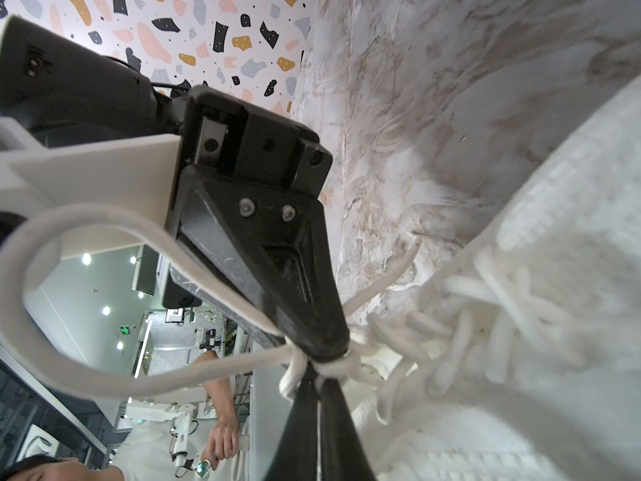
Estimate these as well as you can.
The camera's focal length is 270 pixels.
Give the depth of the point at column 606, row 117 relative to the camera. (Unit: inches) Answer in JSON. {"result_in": 2.4}
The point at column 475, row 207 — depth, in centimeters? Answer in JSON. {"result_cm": 14.2}
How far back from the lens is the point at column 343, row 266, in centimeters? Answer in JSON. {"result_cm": 28.5}
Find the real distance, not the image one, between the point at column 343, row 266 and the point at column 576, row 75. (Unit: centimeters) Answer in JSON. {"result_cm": 21.3}
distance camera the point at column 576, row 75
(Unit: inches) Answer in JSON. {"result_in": 4.1}
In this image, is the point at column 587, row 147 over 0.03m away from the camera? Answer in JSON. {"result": true}
